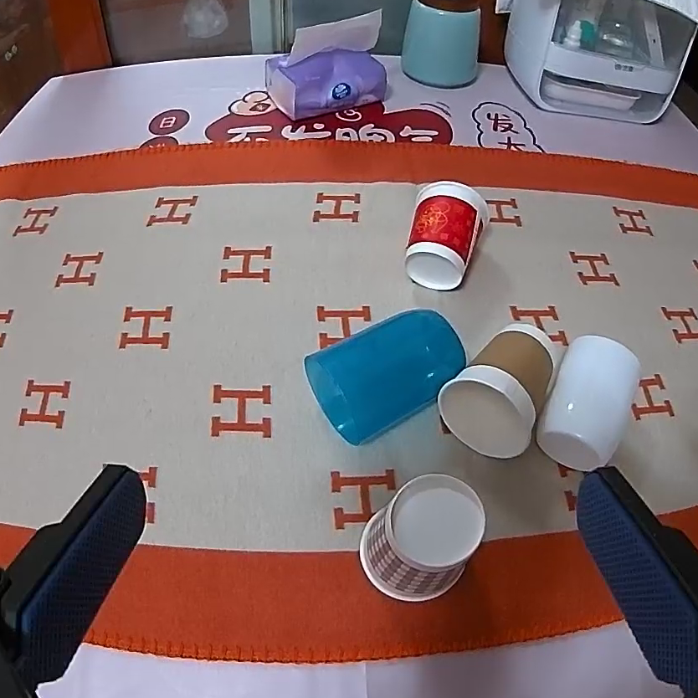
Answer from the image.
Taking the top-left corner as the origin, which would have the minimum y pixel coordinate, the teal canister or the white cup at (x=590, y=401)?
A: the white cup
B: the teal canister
B
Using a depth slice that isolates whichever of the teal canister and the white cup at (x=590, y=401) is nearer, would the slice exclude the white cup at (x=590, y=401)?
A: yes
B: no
B
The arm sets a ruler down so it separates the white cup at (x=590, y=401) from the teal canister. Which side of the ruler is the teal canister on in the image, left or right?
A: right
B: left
B
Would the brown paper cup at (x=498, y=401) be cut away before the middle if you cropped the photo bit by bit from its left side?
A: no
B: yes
A
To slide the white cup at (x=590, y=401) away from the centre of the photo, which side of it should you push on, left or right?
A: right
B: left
B
